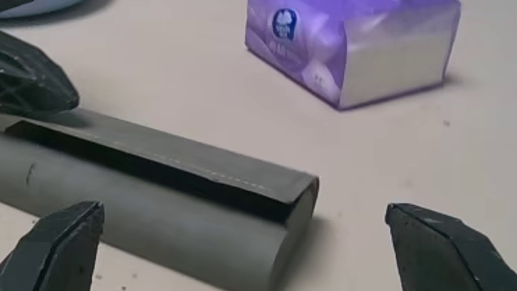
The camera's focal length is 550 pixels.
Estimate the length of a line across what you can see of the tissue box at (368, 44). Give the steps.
Actual size ≈ 14.3 cm
Edges: (248, 12), (446, 65)
Apparent size = √((446 − 248)² + (65 − 12)²) = 205 px
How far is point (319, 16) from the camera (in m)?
0.349
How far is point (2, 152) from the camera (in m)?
0.260
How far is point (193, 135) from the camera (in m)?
0.320
